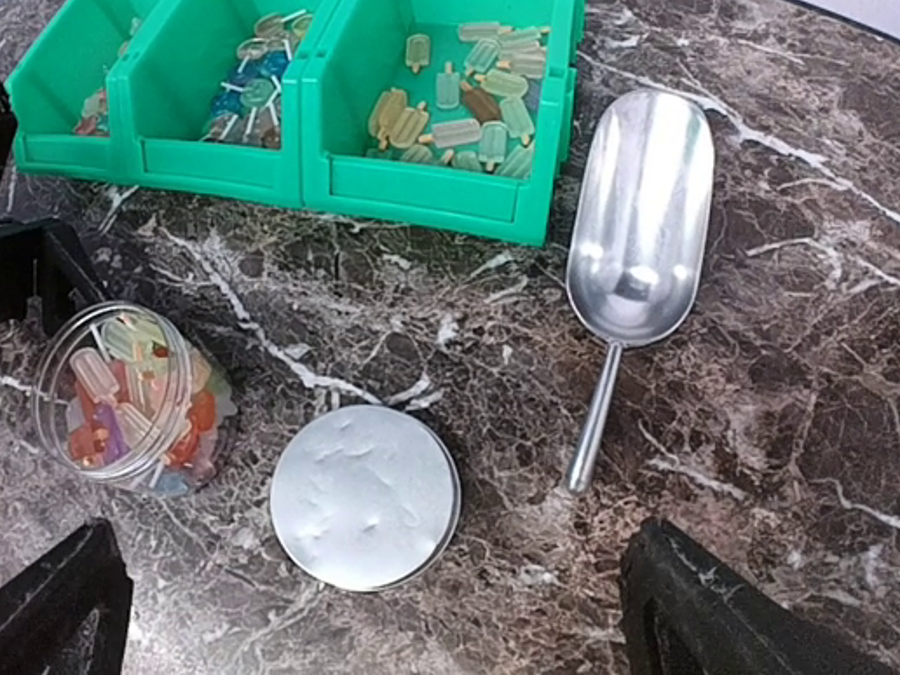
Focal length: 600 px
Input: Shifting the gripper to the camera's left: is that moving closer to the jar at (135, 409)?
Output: Yes
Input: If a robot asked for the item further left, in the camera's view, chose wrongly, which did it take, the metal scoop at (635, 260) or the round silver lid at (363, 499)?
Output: The metal scoop
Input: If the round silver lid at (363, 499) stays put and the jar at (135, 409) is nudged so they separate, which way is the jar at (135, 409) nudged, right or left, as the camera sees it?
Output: Left
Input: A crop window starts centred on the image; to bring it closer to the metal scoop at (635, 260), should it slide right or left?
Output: Right
